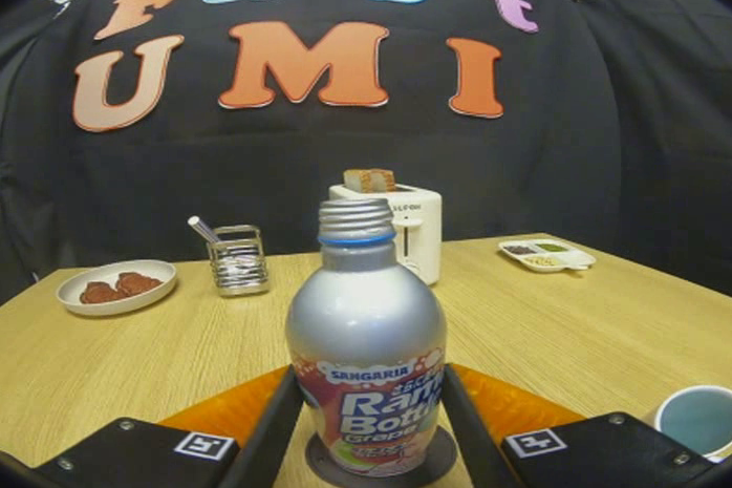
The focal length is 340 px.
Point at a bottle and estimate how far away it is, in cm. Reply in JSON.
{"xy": [364, 315], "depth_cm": 10.7}
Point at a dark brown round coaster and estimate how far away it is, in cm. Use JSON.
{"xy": [368, 483], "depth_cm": 15.0}
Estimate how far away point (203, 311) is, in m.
0.395
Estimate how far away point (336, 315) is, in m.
0.109
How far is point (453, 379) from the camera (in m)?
0.127
